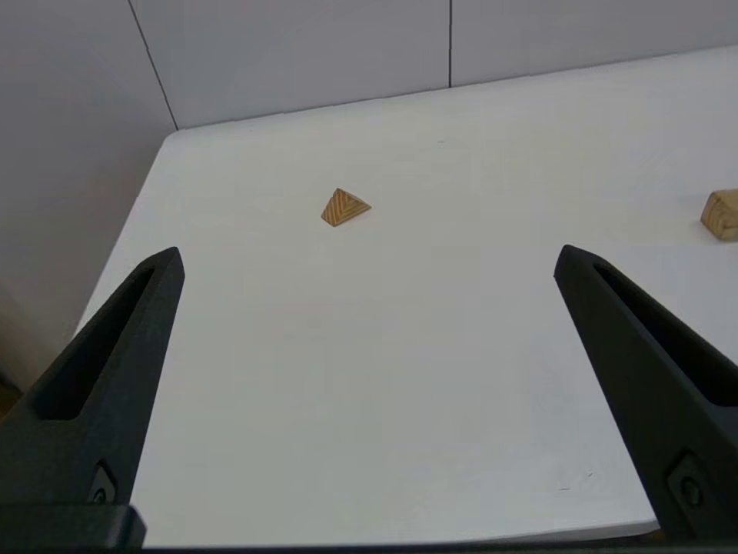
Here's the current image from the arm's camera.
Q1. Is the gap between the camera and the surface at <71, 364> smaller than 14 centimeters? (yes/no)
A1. Yes

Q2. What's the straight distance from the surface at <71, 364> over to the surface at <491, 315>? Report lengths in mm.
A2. 339 millimeters

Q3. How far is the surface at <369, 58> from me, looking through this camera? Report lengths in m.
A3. 0.670 meters

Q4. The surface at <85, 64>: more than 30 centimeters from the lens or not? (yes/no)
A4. Yes

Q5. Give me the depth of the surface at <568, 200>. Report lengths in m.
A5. 0.488 meters

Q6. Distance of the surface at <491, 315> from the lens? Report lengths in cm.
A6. 38.8 centimeters

